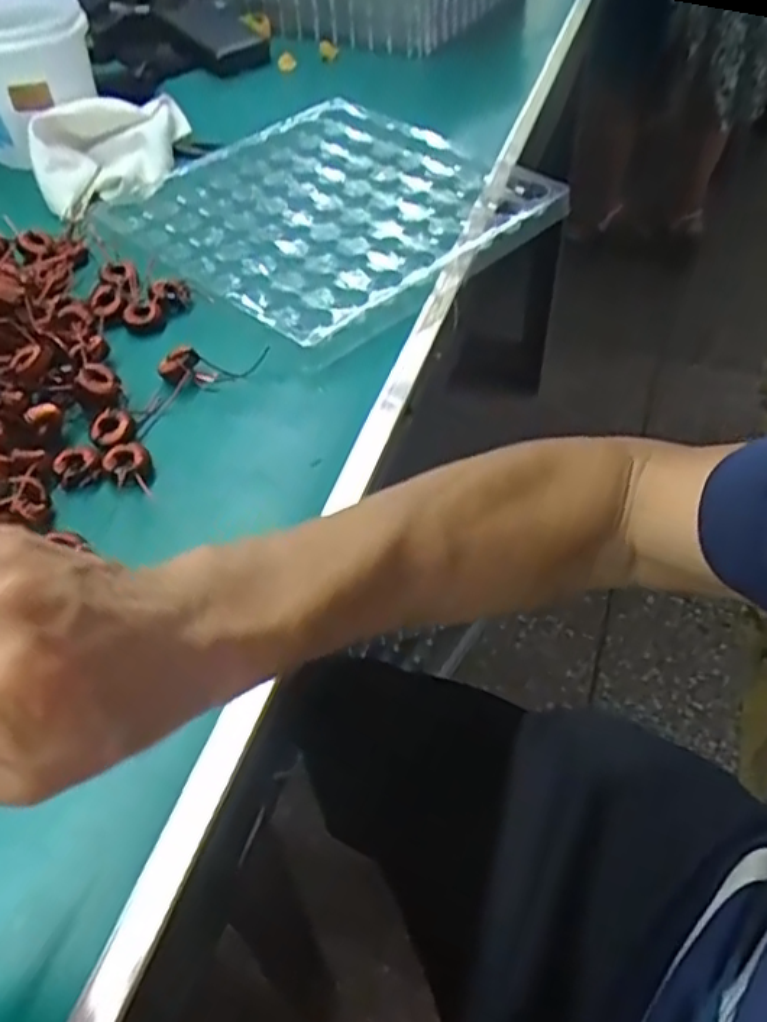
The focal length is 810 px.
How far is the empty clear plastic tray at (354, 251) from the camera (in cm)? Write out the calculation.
Opposite edges: (87, 230), (565, 189)
Physical size ≈ 39.4 cm
Apparent size = √((565 − 87)² + (230 − 189)²) = 480 px
Distance = focal length × physical size / apparent size = 810 × 39.4 / 480 = 66.5 cm
